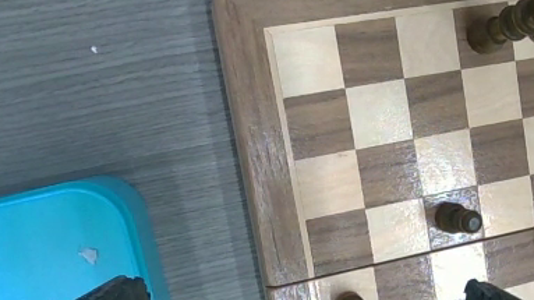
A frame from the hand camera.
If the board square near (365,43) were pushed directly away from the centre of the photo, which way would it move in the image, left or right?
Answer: Right.
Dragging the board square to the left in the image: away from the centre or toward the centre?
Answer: Toward the centre.
